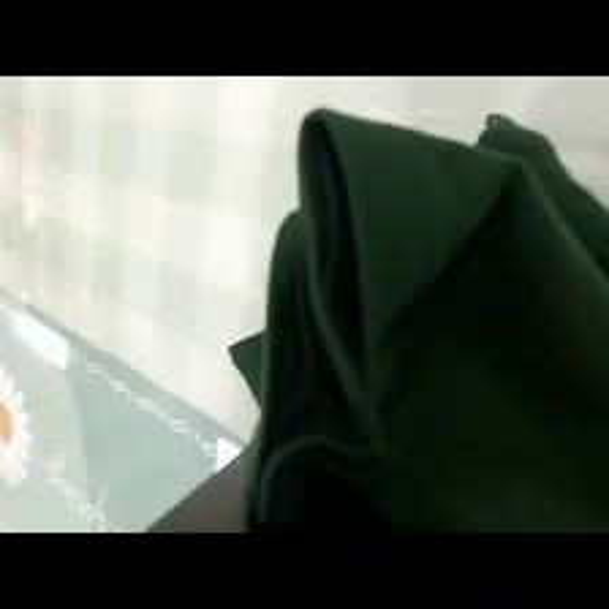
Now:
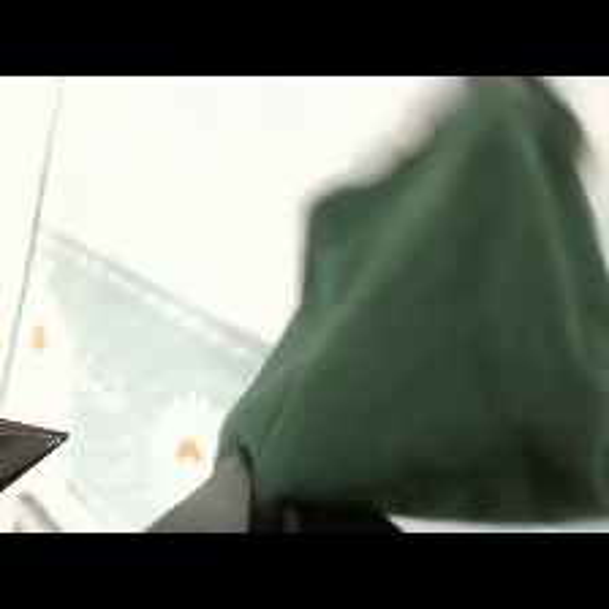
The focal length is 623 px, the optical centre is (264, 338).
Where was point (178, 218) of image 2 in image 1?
[150, 284]
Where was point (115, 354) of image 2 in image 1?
[100, 457]
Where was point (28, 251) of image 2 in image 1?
out of view
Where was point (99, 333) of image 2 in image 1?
[77, 426]
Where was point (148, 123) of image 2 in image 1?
[92, 148]
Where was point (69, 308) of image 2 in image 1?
[39, 389]
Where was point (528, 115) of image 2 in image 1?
out of view
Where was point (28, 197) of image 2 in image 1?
out of view
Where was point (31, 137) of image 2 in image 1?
out of view
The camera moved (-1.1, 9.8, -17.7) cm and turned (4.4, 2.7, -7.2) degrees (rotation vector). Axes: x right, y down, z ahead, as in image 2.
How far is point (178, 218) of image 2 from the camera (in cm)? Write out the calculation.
In image 1: (150, 284)
Lens distortion: small
With the camera's turn undone = (150, 284) rotated by (-4.4, -2.7, 7.2) degrees = (125, 316)
Shift in y = 316 - 218 = 98 px
Pixels from centre = 316 - 338 = -22 px
Depth = (focal length × move down - pixels from centre × move ahead) / shift = (623 × 9.8 - (-22) × (-17.7)) / 98 = (6105.4 - 389.4) / 98 = 5716 / 98 = 58.3 cm
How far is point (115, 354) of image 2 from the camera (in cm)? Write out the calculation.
In image 1: (100, 457)
Lens distortion: small
With the camera's turn undone = (100, 457) rotated by (-4.4, -2.7, 7.2) degrees = (48, 485)
Shift in y = 485 - 354 = 131 px
Pixels from centre = 485 - 338 = 147 px
Depth = (focal length × move down - pixels from centre × move ahead) / shift = (623 × 9.8 - 147 × (-17.7)) / 131 = (6105.4 - (-2601.9)) / 131 = 8707.3 / 131 = 66.5 cm
